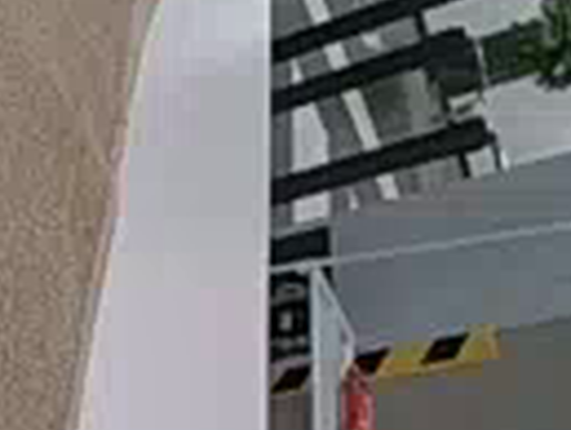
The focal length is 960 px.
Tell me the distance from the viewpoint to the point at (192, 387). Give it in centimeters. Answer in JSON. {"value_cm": 39.8}
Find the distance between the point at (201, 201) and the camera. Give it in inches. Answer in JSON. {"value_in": 18.5}
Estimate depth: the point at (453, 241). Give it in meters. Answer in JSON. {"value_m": 2.553}
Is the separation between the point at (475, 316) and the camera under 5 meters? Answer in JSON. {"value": true}
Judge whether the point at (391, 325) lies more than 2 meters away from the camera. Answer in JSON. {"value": true}
